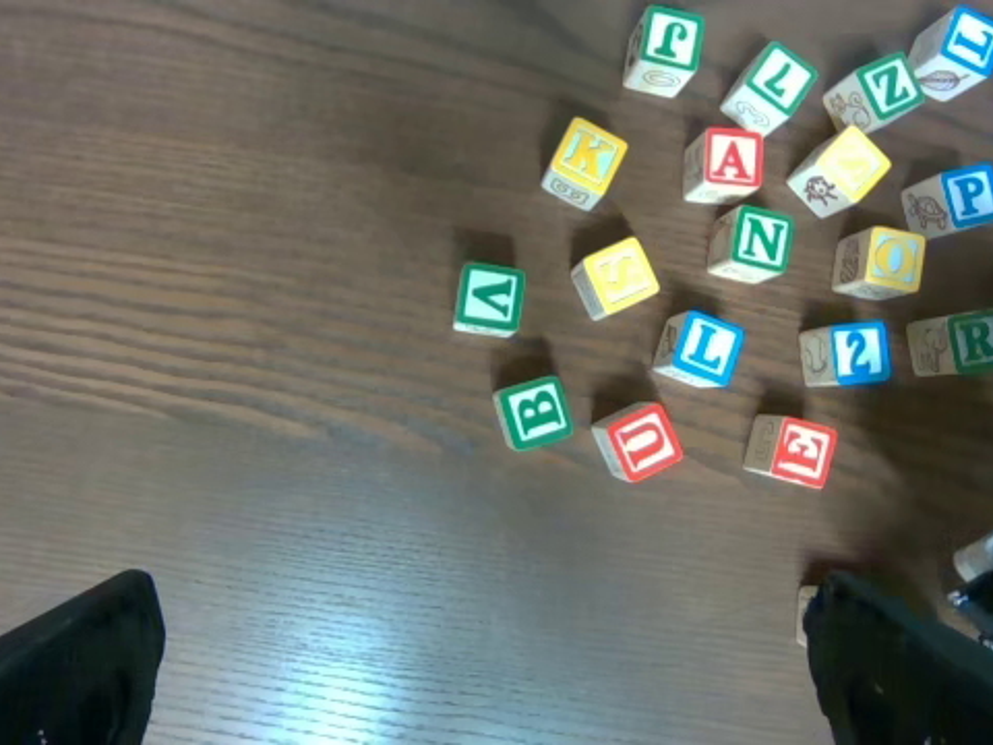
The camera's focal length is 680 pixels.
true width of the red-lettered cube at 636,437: 3.6 centimeters.
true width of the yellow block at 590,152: 2.9 centimeters.
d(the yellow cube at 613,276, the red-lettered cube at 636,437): 7.9 centimeters.
